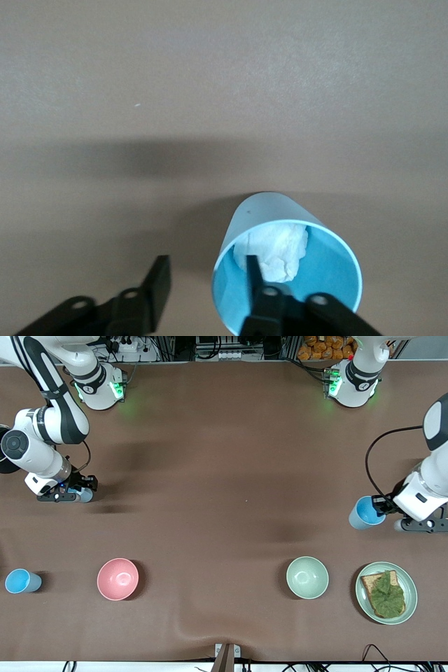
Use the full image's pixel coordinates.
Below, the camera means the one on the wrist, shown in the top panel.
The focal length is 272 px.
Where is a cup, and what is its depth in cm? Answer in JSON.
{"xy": [326, 269], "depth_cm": 16.2}
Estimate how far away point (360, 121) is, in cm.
19.4
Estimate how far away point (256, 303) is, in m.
0.108
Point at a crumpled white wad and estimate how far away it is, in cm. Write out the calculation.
Location: (280, 250)
Endpoints: (233, 253), (305, 253)
Span in the image = 305 − 233 = 72 px
Real span ≈ 5.0 cm
Depth = focal length × real span ÷ span in the image = 272 × 5.0 ÷ 72 = 18.9 cm
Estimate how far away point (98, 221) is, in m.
0.219
